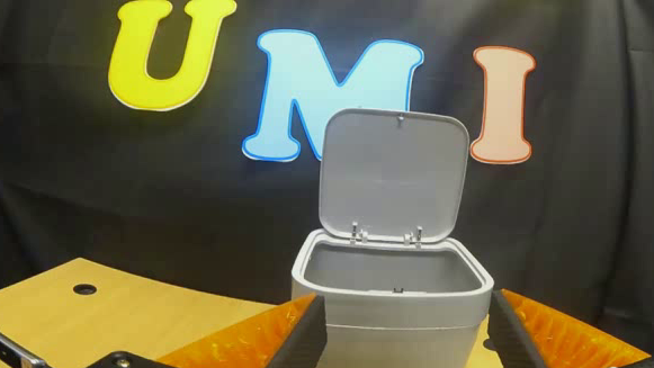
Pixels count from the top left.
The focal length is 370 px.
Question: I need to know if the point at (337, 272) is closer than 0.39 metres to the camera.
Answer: No.

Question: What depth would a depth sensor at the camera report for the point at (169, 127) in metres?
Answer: 0.724

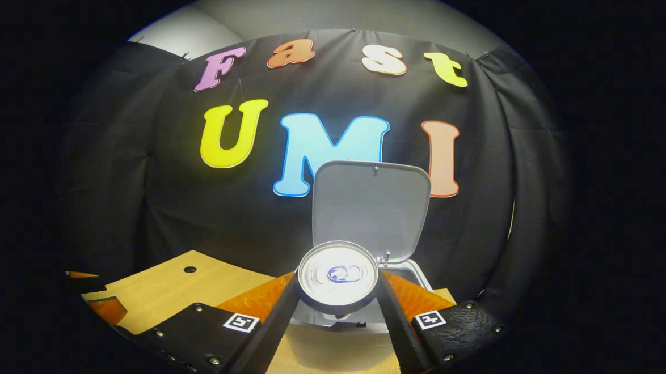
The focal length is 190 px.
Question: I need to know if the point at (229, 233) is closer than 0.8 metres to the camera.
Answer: Yes.

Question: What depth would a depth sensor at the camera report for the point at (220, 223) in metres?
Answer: 0.578

